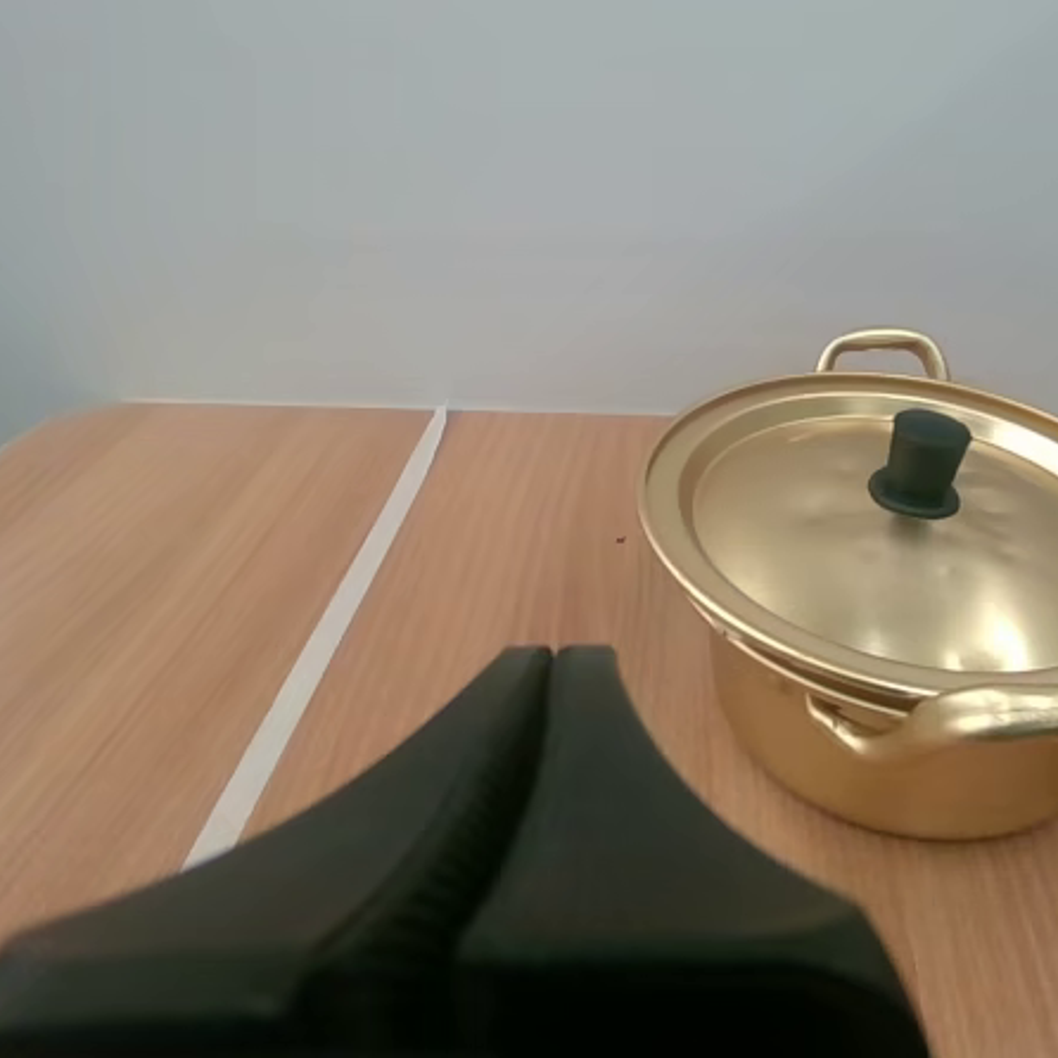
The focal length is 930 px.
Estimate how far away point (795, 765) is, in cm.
26.4
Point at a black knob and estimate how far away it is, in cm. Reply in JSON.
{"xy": [928, 442], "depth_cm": 26.5}
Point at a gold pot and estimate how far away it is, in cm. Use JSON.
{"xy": [954, 632], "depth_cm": 23.7}
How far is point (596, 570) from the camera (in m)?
0.379
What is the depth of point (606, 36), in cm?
39.8
